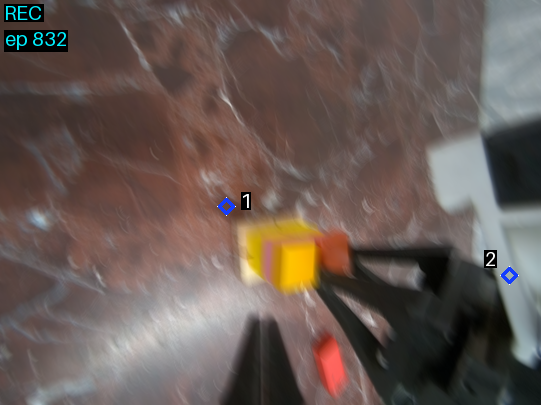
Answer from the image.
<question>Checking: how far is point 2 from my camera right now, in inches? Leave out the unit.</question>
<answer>3.8</answer>
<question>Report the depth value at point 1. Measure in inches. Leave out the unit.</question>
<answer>8.2</answer>
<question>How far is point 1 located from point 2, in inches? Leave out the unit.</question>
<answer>7.1</answer>
